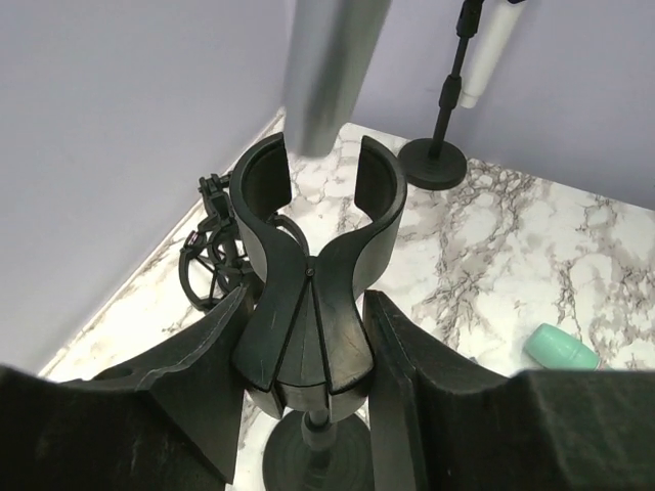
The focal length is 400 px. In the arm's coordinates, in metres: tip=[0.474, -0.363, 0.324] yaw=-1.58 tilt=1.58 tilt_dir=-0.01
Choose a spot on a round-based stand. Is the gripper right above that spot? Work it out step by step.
Round-based stand: pixel (342, 467)
Where the gripper would land: (313, 300)
Offset right in the image ≈ 0.014 m
Offset up in the image ≈ 0.003 m
Image right, in the arm's axes = (cos(yaw), sin(yaw)) = (cos(-1.58), sin(-1.58)) = (-0.009, -1.000)
Image up, in the arm's axes = (-sin(yaw), cos(yaw)) = (1.000, -0.009)
Move = offset right × image right + offset up × image up = 0.014 × (-0.009, -1.000) + 0.003 × (1.000, -0.009) = (0.003, -0.014) m
Goal = tip + move = (0.474, -0.363) + (0.003, -0.014) = (0.477, -0.377) m
Length of the move = √(0.003² + (-0.014)²) = 0.014 m
Lined up (within 0.02 m)? 0.014 < 0.02, so yes
